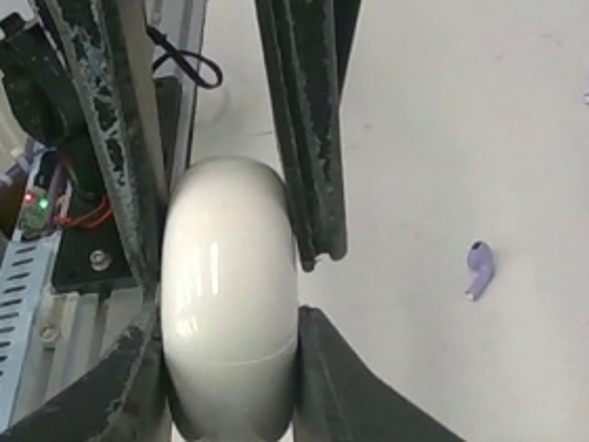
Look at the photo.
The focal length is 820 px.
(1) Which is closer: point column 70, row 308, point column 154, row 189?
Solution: Point column 154, row 189
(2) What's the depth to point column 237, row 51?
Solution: 63.8 cm
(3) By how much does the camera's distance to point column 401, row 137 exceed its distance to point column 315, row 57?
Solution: 41.4 cm
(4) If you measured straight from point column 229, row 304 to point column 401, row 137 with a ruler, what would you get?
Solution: 43.0 cm
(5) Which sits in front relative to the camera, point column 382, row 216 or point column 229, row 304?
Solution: Point column 229, row 304
